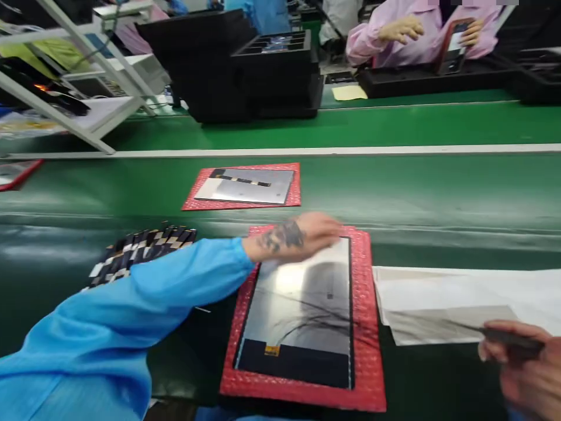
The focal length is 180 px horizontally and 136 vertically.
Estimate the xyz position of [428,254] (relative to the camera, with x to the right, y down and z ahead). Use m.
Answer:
(0.273, 0.108, 0.317)

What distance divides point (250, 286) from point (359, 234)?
0.217 metres

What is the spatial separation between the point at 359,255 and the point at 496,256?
10.07 inches

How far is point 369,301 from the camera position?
257 mm

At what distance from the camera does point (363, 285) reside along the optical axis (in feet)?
0.886

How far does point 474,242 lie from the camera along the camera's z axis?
0.999ft

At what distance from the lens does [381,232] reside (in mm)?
336

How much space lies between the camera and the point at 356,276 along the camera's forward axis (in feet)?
0.904

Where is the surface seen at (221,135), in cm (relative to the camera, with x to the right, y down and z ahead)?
(-23.8, -40.7, 75.7)

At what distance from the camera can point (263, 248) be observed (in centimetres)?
22.6

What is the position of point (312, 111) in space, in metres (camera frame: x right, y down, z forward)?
(0.116, -0.470, 0.639)

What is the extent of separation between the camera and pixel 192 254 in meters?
0.225

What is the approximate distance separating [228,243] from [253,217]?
19.4 cm

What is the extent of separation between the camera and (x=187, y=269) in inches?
8.12

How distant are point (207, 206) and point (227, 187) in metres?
0.081

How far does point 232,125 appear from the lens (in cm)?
74.4
